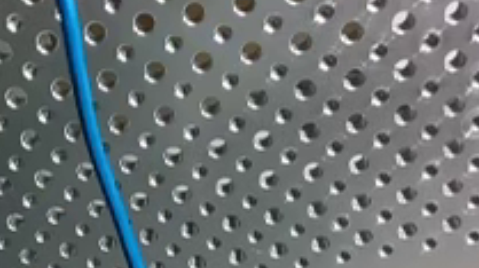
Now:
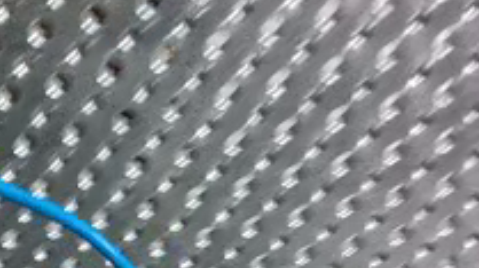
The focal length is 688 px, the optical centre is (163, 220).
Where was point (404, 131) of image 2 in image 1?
out of view
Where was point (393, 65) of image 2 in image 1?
out of view
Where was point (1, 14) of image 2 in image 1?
out of view
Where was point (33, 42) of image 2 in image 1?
out of view
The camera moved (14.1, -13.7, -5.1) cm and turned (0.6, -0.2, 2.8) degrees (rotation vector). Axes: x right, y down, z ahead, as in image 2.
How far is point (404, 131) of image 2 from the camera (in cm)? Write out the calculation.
In image 1: out of view, so can't triangulate
Depth ≈ 26.6 cm
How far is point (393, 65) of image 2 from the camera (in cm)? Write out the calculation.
In image 1: out of view, so can't triangulate
Depth ≈ 25.2 cm
